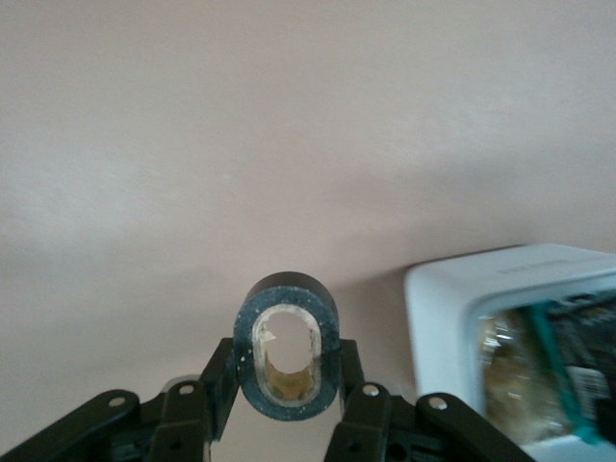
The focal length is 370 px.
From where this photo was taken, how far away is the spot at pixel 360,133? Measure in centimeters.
31.1 cm

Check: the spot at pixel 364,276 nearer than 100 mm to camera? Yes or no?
no

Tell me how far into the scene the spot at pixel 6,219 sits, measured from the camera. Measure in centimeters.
29.8 cm

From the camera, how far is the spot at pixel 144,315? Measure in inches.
12.5 in

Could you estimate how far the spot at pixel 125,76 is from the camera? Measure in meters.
0.291 m

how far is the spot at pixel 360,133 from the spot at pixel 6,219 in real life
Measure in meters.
0.297 m

